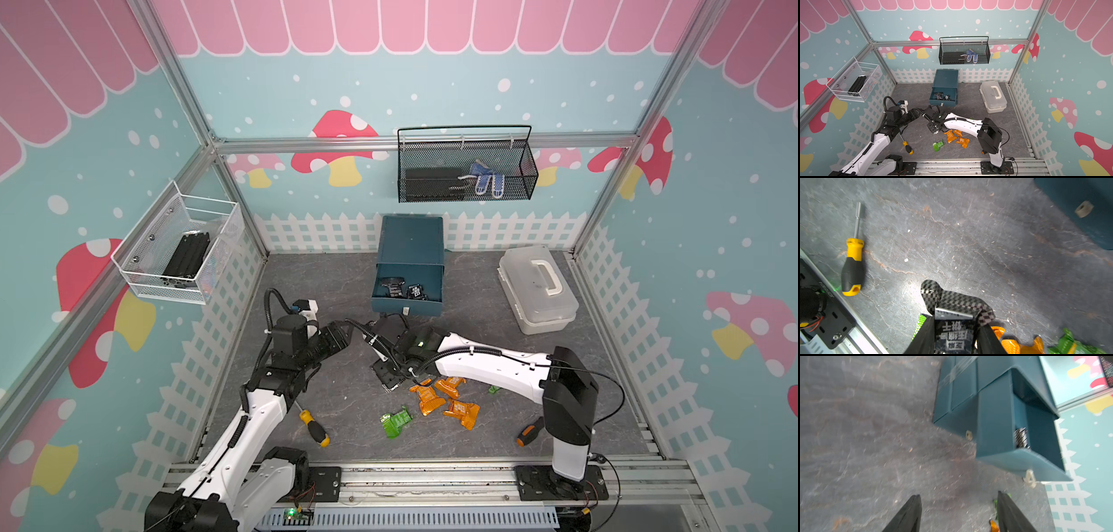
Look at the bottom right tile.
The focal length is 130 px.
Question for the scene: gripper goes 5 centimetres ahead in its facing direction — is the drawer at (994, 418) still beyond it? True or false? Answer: true
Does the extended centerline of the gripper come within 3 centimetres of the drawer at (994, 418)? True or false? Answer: false
